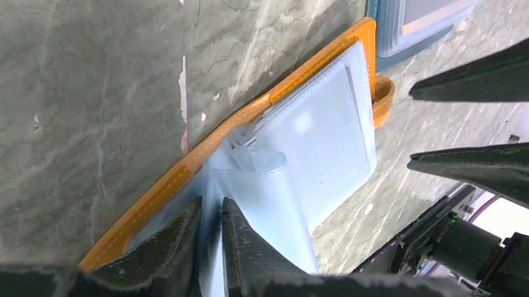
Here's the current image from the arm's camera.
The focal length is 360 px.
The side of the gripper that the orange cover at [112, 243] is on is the left.
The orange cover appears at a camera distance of 13.2 cm.
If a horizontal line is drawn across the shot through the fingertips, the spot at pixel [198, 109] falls above it.
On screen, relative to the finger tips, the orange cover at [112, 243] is lower.
